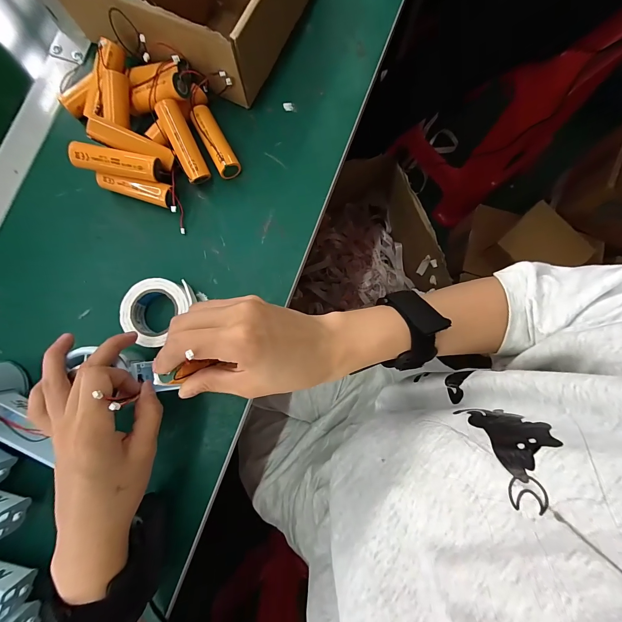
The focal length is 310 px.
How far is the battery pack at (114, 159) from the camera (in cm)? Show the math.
Endpoints: (67, 150), (162, 168)
Real size ≈ 8.8 cm
Size in pixels = sqrt((162 - 67)^2 + (168 - 150)^2) = 97 px
Depth = focal length * real size / size in pixels = 310 * 8.8 / 97 = 28.1 cm
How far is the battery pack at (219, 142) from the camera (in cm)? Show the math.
Endpoints: (195, 105), (234, 178)
Real size ≈ 8.2 cm
Size in pixels = sqrt((234 - 195)^2 + (178 - 105)^2) = 83 px
Depth = focal length * real size / size in pixels = 310 * 8.2 / 83 = 30.6 cm
